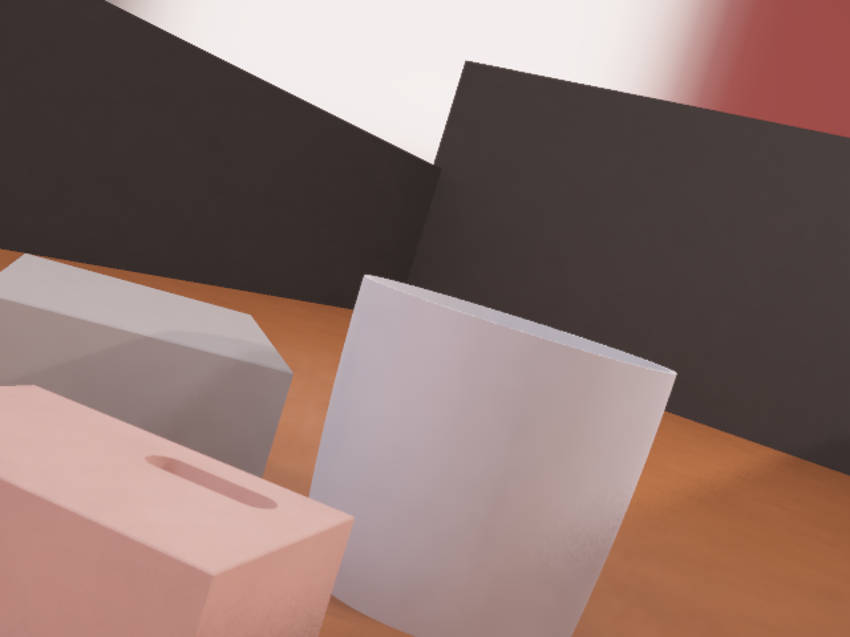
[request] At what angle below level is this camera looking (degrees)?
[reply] 4
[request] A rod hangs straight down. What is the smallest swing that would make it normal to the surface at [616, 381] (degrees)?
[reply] 89
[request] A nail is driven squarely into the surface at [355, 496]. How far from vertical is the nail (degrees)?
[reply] 85
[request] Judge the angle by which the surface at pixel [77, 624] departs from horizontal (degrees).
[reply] 90
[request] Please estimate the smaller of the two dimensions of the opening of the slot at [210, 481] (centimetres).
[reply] 1.4
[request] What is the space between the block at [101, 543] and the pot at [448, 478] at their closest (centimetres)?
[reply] 3.9
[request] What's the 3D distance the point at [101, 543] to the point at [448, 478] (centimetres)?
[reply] 13.1
